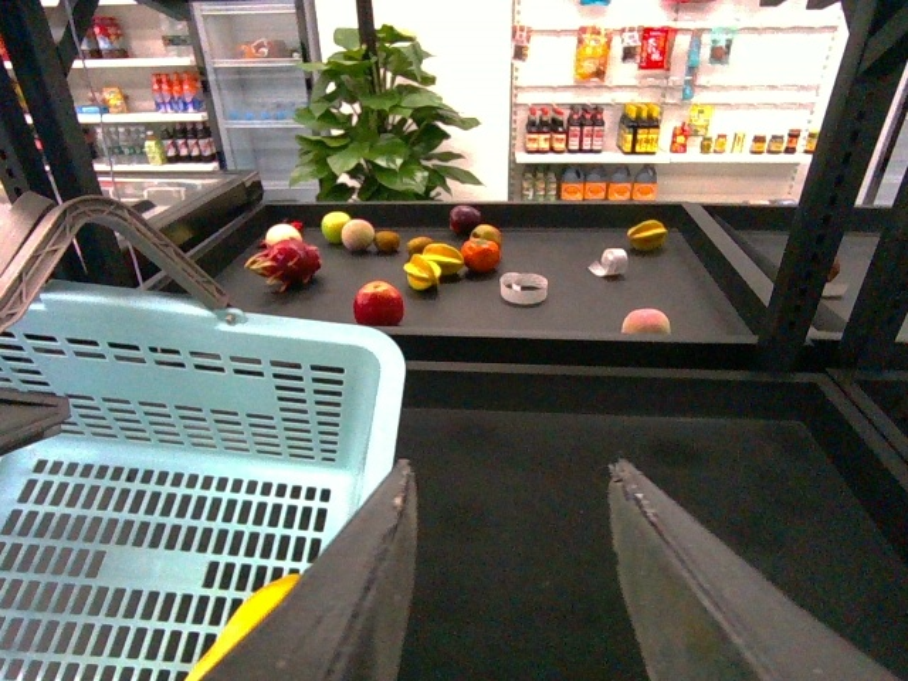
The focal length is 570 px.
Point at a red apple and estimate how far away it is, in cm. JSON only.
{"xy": [376, 302], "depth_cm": 101.9}
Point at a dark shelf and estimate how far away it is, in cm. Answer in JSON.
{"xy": [568, 305], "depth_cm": 112.2}
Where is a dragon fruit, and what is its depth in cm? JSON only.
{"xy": [283, 263], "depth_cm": 115.2}
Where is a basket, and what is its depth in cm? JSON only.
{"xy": [214, 369], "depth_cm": 42.2}
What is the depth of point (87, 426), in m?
0.486
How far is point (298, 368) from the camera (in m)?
0.418
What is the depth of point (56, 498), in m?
0.488
